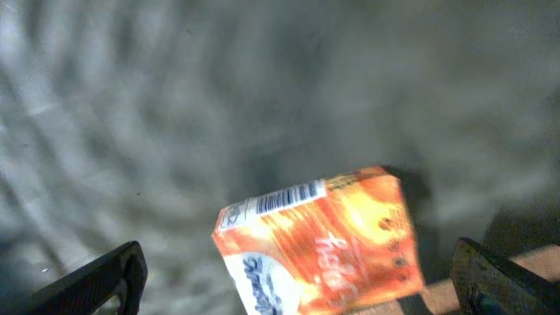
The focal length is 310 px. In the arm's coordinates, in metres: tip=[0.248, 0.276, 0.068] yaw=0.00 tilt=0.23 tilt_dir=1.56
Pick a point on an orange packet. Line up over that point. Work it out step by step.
Orange packet: pixel (319, 247)
Going straight down, the gripper lands at: (297, 232)
Offset right in the picture ≈ 0.007 m
Offset up in the picture ≈ -0.005 m
Picture right, in the arm's axes = (cos(yaw), sin(yaw)) = (cos(0.00), sin(0.00)) = (1.000, 0.000)
Picture up, in the arm's axes = (-sin(yaw), cos(yaw)) = (0.000, 1.000)
Move = offset right × picture right + offset up × picture up = 0.007 × (1.000, 0.000) + (-0.005) × (0.000, 1.000) = (0.007, -0.005) m
New position = tip + move = (0.248, 0.276) + (0.007, -0.005) = (0.255, 0.271) m
Distance to move = √(0.007² + (-0.005)²) = 0.009 m
Lined up to begin with (within 0.02 m)? 0.009 < 0.02, so yes
